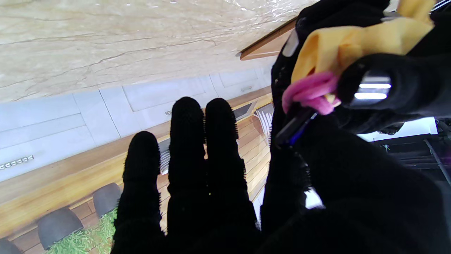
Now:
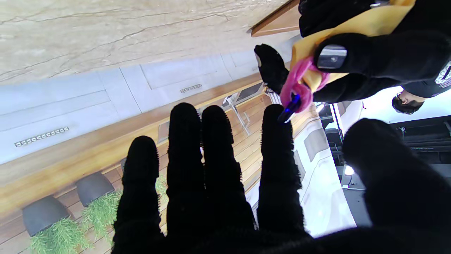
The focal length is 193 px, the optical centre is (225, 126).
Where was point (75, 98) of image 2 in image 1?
[45, 122]
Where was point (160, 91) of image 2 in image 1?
[144, 114]
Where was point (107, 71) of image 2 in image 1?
[84, 93]
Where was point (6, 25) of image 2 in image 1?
out of view
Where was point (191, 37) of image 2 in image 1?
[177, 60]
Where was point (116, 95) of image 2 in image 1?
[93, 118]
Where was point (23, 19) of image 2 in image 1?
out of view
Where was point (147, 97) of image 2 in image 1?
[128, 121]
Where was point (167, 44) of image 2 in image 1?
[151, 67]
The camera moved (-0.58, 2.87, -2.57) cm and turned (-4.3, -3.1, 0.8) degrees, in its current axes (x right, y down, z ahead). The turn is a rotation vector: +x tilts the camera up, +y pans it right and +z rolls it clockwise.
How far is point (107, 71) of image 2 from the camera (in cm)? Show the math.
Match in image 1: (84, 93)
Lens distortion: small
Without the rotation = (84, 93) rotated by (4.3, 3.1, -0.8) degrees = (97, 81)
Parallax in x = 97 - 107 = -10 px
Pixels from centre = 97 - 225 = -128 px
Depth = (focal length * move right - pixels from centre * move ahead) / parallax = (193 * (-0.58) - (-128) * (-2.57)) / (-10) = (-111.94 - 328.96) / (-10) = -440.9 / (-10) = 44.1 cm
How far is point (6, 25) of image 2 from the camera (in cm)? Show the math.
Match in image 1: out of view, so can't triangulate
Depth by eye ≈ 18.6 cm
